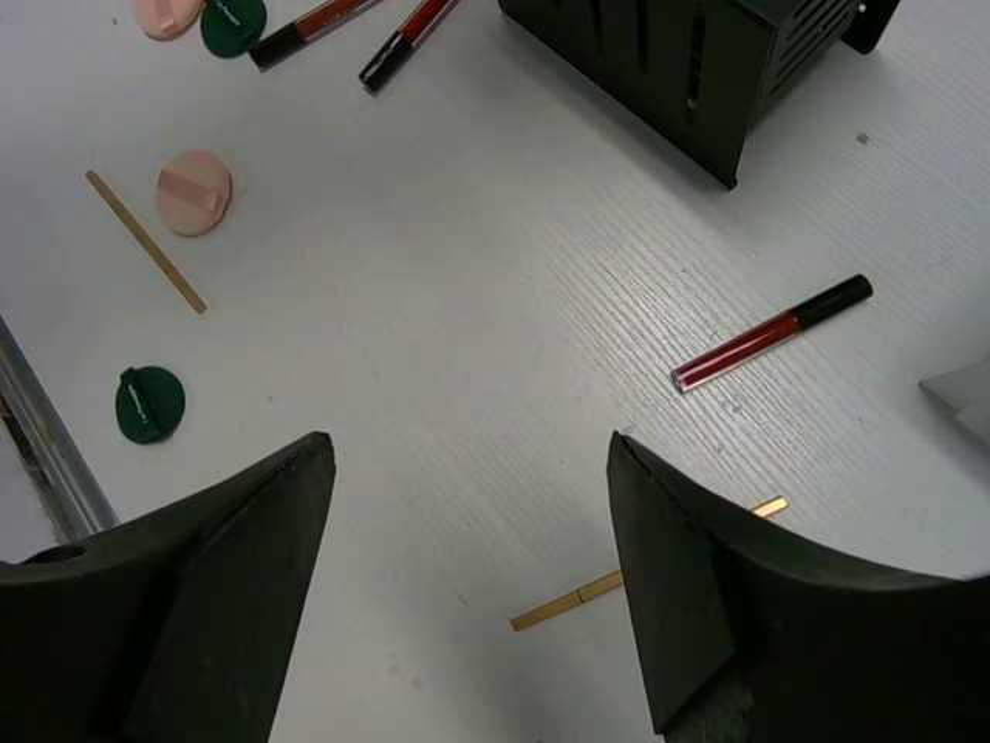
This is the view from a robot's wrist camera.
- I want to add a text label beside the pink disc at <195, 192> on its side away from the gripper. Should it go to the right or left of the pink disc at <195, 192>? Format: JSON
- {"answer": "left"}
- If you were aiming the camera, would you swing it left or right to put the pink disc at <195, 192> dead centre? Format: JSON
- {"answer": "left"}
